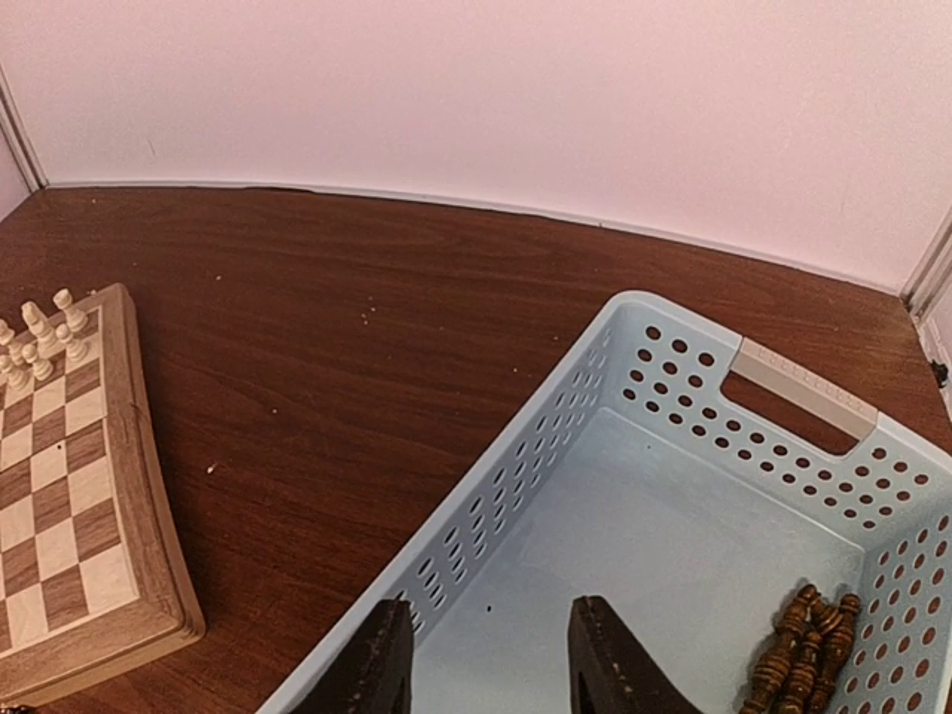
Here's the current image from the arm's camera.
Q1. Left/right offset of the board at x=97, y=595 with respect to the end effector? (Unit: cm)
A1. 19.3 cm to the left

Q2. Along the tool's pointing axis, how far past the tip is the board? (Unit: cm)
A2. 5.2 cm

Q3. Relative to my fingertips, how far to the side is the basket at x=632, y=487? (Unit: cm)
A3. 7.8 cm to the right

Q4. How far must I push the gripper forward so the fingertips line up with the basket? (Unit: cm)
A4. 14.2 cm

Q5. To get the board straight ahead of the gripper, up or down in its camera view?
A5. down

